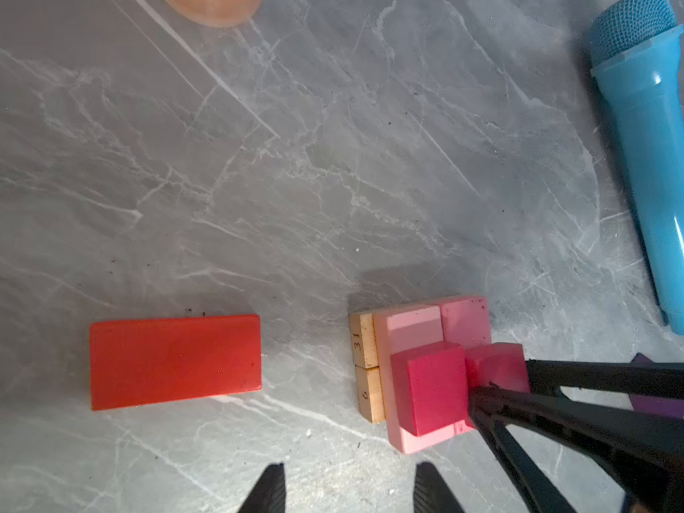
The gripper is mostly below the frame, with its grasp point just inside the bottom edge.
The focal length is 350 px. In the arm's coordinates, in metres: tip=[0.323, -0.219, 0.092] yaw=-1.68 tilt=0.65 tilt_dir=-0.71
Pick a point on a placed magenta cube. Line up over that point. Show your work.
Placed magenta cube: at (431, 370)
Spot straight below the gripper: (281, 408)
Offset right in the picture ≈ 0.053 m
Offset up in the picture ≈ 0.020 m
Picture right, in the arm's axes = (cos(yaw), sin(yaw)) = (cos(-1.68), sin(-1.68)) = (-0.109, -0.994)
Picture up, in the arm's axes = (-sin(yaw), cos(yaw)) = (0.994, -0.109)
Move = offset right × picture right + offset up × picture up = 0.053 × (-0.109, -0.994) + 0.020 × (0.994, -0.109) = (0.014, -0.055) m
New position = tip + move = (0.323, -0.219) + (0.014, -0.055) = (0.337, -0.274) m
Distance to move = √(0.014² + (-0.055)²) = 0.057 m
Lined up to begin with (within 0.02 m)? 0.057 ≥ 0.02, so no
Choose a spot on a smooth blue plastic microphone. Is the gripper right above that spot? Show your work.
Smooth blue plastic microphone: at (634, 37)
Spot straight below the gripper: (281, 408)
Offset right in the picture ≈ 0.216 m
Offset up in the picture ≈ 0.206 m
Picture right, in the arm's axes = (cos(yaw), sin(yaw)) = (cos(-1.68), sin(-1.68)) = (-0.109, -0.994)
Picture up, in the arm's axes = (-sin(yaw), cos(yaw)) = (0.994, -0.109)
Move = offset right × picture right + offset up × picture up = 0.216 × (-0.109, -0.994) + 0.206 × (0.994, -0.109) = (0.181, -0.237) m
New position = tip + move = (0.323, -0.219) + (0.181, -0.237) = (0.504, -0.456) m
Distance to move = √(0.181² + (-0.237)²) = 0.298 m
Lined up (within 0.02 m)? 0.298 ≥ 0.02, so no
